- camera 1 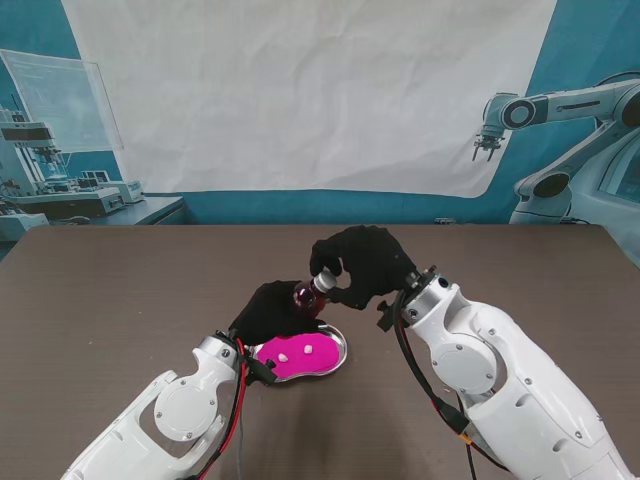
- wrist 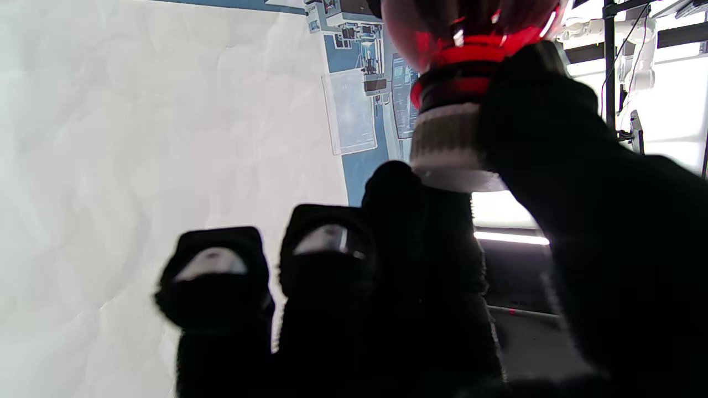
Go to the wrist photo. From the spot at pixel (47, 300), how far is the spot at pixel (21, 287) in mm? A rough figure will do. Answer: 33 mm.
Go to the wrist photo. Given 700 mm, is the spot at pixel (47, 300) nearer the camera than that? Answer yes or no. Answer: Yes.
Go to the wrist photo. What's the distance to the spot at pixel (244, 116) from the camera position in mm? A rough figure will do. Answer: 605 mm.
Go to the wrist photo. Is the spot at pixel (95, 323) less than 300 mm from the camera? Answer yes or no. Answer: No.
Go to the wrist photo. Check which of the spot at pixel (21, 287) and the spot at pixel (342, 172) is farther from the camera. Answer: The spot at pixel (342, 172).
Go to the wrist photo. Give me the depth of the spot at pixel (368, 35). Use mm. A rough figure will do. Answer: 917 mm.
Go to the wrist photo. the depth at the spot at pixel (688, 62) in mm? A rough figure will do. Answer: 1940 mm.
